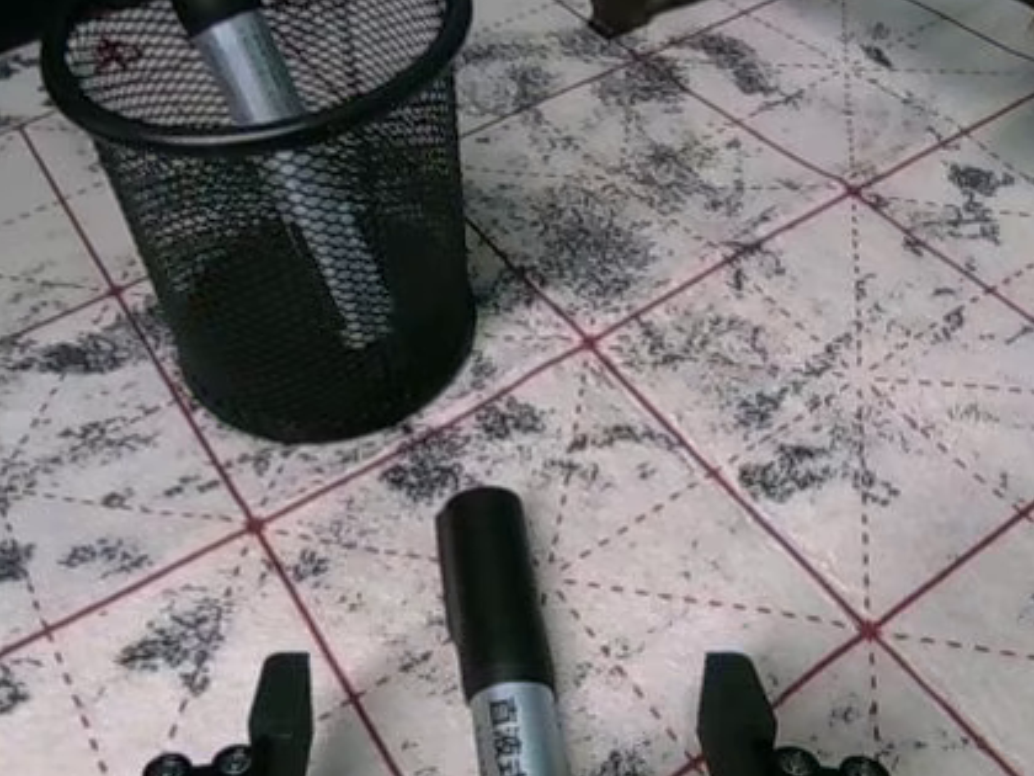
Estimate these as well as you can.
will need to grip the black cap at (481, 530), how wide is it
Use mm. 19 millimetres
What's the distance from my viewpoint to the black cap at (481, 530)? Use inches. 8.3 inches
